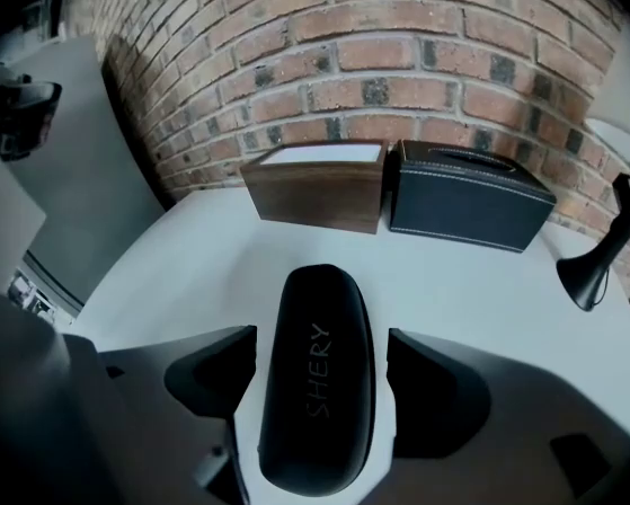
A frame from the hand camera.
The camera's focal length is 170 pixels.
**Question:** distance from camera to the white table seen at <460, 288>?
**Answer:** 15.0 centimeters.

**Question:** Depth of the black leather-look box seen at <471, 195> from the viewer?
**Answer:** 13.8 centimeters.

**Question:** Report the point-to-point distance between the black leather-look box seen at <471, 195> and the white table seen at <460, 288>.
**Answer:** 10.4 centimeters.

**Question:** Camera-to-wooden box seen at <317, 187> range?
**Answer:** 20.6 centimeters.

